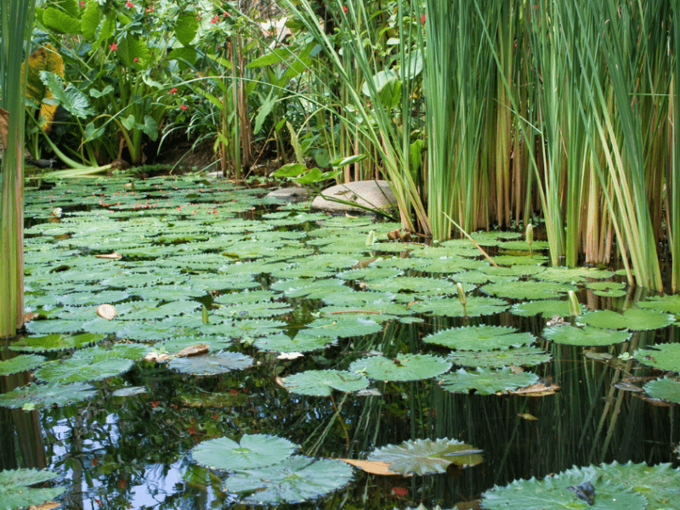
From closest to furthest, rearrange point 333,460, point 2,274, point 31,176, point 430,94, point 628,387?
point 333,460, point 628,387, point 2,274, point 430,94, point 31,176

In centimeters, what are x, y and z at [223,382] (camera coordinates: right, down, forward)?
(-21, 23, 134)

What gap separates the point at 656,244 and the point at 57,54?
5.30m

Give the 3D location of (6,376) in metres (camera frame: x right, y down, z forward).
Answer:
(-0.62, 0.22, 1.40)

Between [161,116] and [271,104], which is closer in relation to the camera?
[271,104]

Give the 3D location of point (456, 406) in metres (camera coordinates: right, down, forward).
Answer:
(0.19, 0.24, 1.19)

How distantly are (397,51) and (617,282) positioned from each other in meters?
2.48

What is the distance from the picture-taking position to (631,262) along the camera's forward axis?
2034 millimetres

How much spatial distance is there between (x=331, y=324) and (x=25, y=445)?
2.31 ft

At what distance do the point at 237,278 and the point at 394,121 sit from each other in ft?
4.55

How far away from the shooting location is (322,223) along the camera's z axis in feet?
10.6

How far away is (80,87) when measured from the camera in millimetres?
6170

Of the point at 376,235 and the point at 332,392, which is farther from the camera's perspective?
the point at 376,235

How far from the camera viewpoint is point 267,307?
5.94 ft

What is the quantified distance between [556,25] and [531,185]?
836mm

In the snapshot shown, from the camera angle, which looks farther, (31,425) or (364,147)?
(364,147)

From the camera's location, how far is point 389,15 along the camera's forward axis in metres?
4.00

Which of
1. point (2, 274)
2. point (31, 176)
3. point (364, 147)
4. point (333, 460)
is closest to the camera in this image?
point (333, 460)

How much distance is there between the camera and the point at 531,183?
268cm

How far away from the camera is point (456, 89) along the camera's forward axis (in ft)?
8.16

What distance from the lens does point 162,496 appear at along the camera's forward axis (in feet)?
3.11

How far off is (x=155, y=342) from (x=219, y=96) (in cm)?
440

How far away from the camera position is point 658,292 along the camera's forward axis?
182cm
